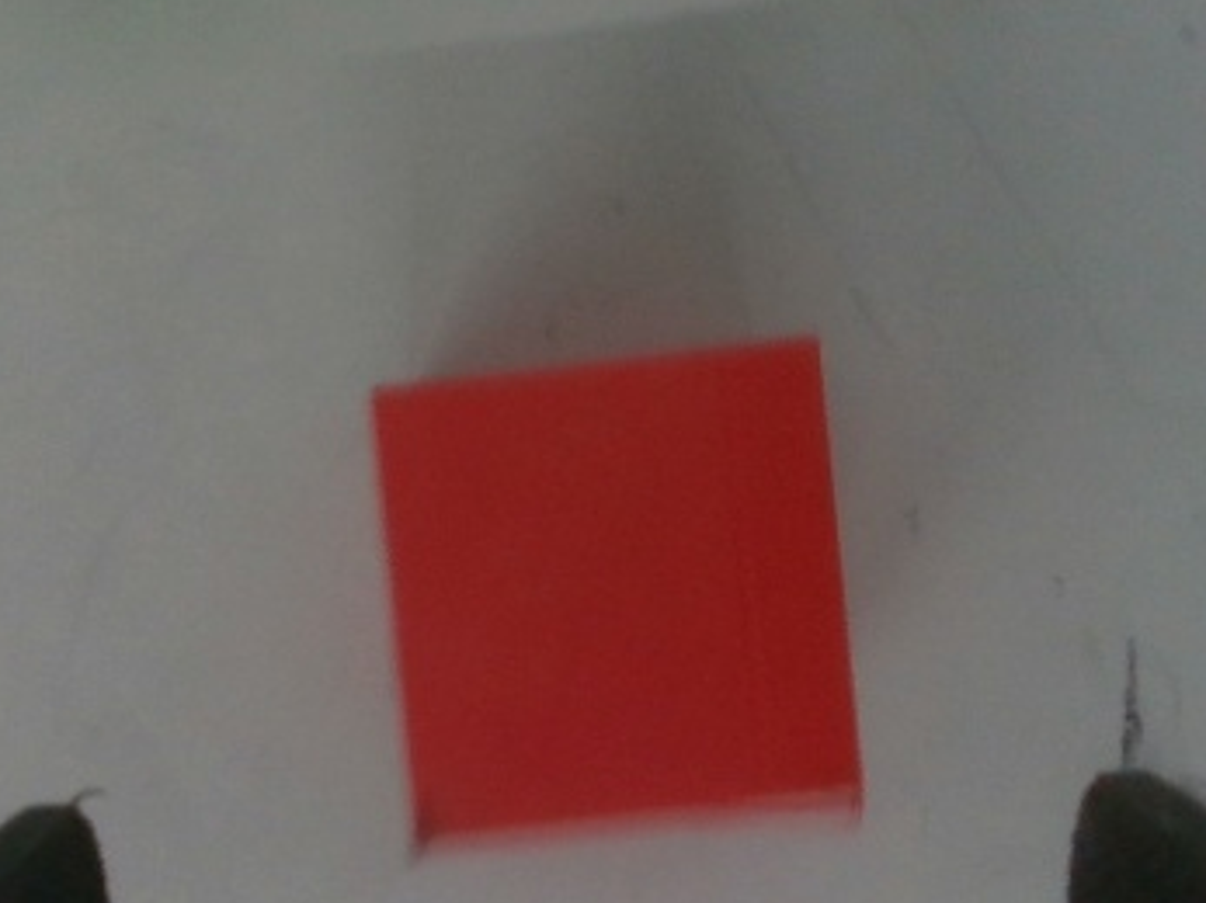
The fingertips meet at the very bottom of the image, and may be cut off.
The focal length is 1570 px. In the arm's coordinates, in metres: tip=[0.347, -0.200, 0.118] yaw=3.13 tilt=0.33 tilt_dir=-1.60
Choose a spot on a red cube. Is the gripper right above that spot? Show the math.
Red cube: at (606, 494)
Going straight down, the gripper lands at: (588, 730)
Offset right in the picture: about 0.003 m
Offset up in the picture: about 0.027 m
Picture right, in the arm's axes = (cos(yaw), sin(yaw)) = (cos(3.13), sin(3.13)) = (-1.000, 0.012)
Picture up, in the arm's axes = (-sin(yaw), cos(yaw)) = (-0.012, -1.000)
Move = offset right * picture right + offset up * picture up = 0.003 * (-1.000, 0.012) + 0.027 * (-0.012, -1.000) = (-0.003, -0.027) m
Target = tip + move = (0.347, -0.200) + (-0.003, -0.027) = (0.344, -0.227) m
Distance to move = sqrt((-0.003)^2 + (-0.027)^2) = 0.027 m
Lined up (within 0.02 m)? 0.027 >= 0.02, so no
